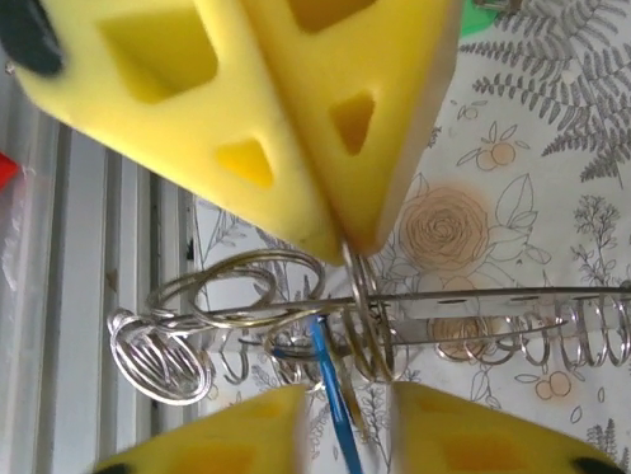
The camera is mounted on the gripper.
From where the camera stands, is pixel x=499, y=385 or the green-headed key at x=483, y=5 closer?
pixel x=499, y=385
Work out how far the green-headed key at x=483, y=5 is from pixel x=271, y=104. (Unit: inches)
8.8 inches
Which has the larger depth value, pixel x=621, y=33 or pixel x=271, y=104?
pixel x=621, y=33
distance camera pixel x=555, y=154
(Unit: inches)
8.2 inches
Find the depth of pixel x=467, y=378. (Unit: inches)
7.6 inches
